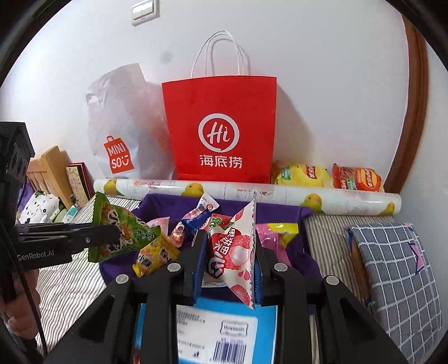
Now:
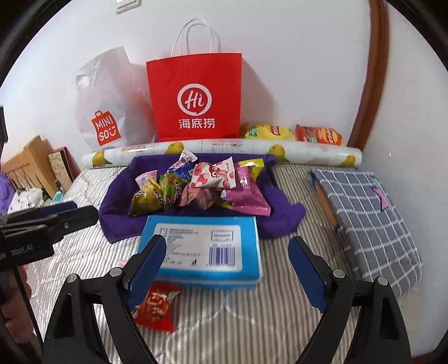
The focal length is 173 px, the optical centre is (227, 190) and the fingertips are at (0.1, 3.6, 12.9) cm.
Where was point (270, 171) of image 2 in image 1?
[303, 227]
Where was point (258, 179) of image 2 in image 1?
[289, 245]
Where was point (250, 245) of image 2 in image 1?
[265, 346]
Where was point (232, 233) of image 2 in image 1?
[247, 327]
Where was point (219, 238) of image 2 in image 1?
[230, 332]
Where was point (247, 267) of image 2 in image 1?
out of view
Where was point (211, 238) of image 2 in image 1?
[220, 330]
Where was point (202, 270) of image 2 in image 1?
[204, 363]
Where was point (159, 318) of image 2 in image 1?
out of view
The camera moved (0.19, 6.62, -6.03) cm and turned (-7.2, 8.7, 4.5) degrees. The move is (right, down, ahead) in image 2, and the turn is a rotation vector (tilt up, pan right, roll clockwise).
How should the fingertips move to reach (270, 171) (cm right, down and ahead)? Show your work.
Match in image 1: (303, 227)
Lens distortion: too large to triangulate
Estimated depth ≈ 36.4 cm
Right of the camera ≈ 9.1 cm
Down from the camera ≈ -4.2 cm
Offset = (right, down, depth) - fingertips = (9.1, -4.2, 36.4) - (0.1, 3.6, 12.9) = (9.0, -7.8, 23.5) cm
Between the fingers? no
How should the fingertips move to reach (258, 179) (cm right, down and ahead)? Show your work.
Match in image 1: (289, 245)
Lens distortion: too large to triangulate
Estimated depth ≈ 34.6 cm
Right of the camera = (x - centre x) * depth / focal length = (258 - 227) * 34.6 / 173 = 6.2 cm
Down from the camera = (y - centre y) * depth / focal length = (179 - 190) * 34.6 / 173 = -2.2 cm
Offset = (right, down, depth) - fingertips = (6.2, -2.2, 34.6) - (0.1, 3.6, 12.9) = (6.1, -5.8, 21.7) cm
Between the fingers? no
